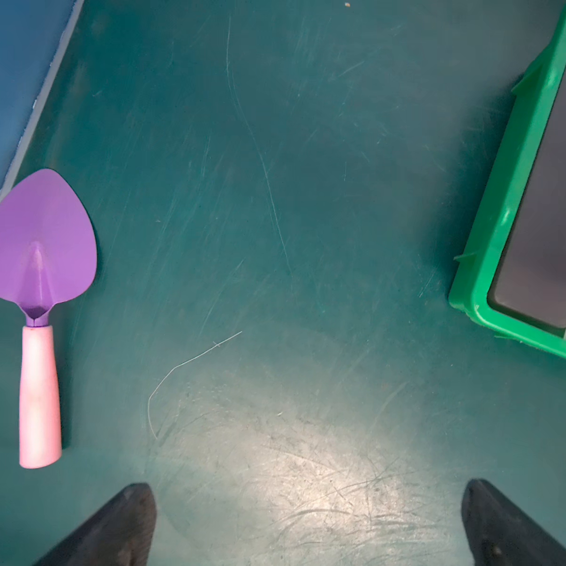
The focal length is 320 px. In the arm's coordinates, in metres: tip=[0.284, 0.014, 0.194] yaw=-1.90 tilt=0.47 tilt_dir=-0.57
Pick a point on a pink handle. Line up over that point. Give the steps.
Pink handle: pixel (40, 401)
Where the gripper would land: (287, 357)
Offset right in the picture ~ -0.178 m
Offset up in the picture ~ -0.020 m
Picture right, in the arm's axes = (cos(yaw), sin(yaw)) = (cos(-1.90), sin(-1.90)) = (-0.323, -0.946)
Picture up, in the arm's axes = (-sin(yaw), cos(yaw)) = (0.946, -0.323)
Move = offset right * picture right + offset up * picture up = -0.178 * (-0.323, -0.946) + (-0.020) * (0.946, -0.323) = (0.039, 0.175) m
New position = tip + move = (0.284, 0.014) + (0.039, 0.175) = (0.323, 0.189) m
Length of the move = sqrt(0.039**2 + 0.175**2) = 0.179 m
Already lined up (within 0.02 m)? 0.179 >= 0.02, so no
